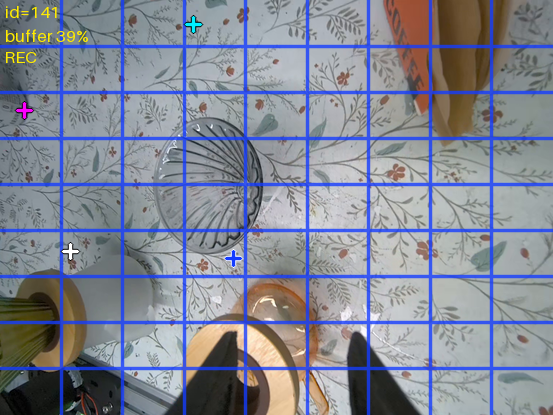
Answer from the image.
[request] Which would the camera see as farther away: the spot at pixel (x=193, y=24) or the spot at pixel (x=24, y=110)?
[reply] the spot at pixel (x=24, y=110)
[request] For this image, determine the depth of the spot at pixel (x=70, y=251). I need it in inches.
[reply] 16.2 in
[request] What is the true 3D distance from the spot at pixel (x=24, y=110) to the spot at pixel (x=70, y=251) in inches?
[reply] 9.1 in
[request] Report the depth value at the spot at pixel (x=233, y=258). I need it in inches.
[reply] 12.1 in
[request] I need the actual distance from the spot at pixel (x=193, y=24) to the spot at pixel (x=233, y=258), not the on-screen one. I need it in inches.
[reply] 11.0 in
